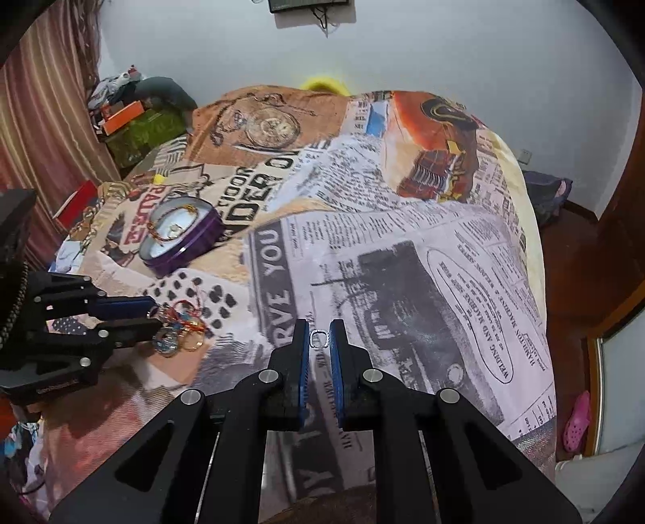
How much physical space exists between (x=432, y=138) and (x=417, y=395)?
52.6cm

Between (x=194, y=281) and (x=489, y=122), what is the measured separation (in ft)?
4.918

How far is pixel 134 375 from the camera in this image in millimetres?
130

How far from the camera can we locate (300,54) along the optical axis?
3.123 feet

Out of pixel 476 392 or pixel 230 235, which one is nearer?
pixel 476 392

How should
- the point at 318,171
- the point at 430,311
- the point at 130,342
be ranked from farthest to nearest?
the point at 318,171 > the point at 430,311 > the point at 130,342

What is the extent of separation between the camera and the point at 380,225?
0.227m

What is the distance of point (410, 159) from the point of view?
36.0 cm

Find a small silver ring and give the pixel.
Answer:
(319, 337)

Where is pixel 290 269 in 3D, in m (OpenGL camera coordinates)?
(-0.018, -0.002, -0.190)

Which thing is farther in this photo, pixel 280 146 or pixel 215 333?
pixel 280 146

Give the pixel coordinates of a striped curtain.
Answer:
(44, 133)

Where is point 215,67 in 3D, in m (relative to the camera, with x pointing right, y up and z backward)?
(-0.601, 1.213, -1.065)

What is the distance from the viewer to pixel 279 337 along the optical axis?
161 millimetres

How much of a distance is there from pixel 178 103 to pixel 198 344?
1.744m

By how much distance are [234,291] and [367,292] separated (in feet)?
0.328

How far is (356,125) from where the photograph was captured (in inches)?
21.13

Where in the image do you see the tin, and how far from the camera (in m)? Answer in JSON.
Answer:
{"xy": [182, 238], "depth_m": 0.226}

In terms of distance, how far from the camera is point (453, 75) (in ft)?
2.667

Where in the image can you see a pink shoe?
(577, 419)

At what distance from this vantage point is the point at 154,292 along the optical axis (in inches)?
7.19
